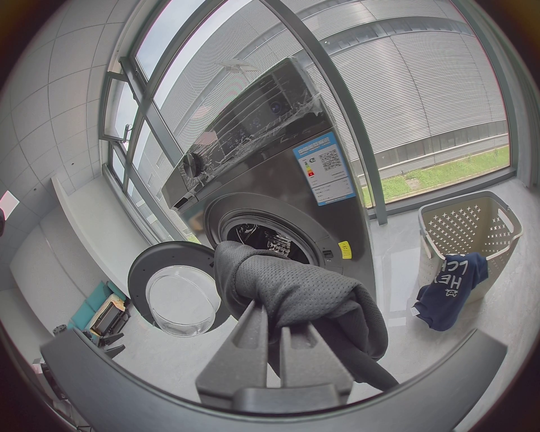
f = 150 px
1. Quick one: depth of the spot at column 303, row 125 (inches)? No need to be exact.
7
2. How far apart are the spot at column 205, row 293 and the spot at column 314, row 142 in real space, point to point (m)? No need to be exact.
0.54
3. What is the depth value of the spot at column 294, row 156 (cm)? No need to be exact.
22
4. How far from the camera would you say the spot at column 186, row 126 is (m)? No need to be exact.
1.16
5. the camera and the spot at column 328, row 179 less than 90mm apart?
no
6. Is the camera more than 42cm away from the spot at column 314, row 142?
no
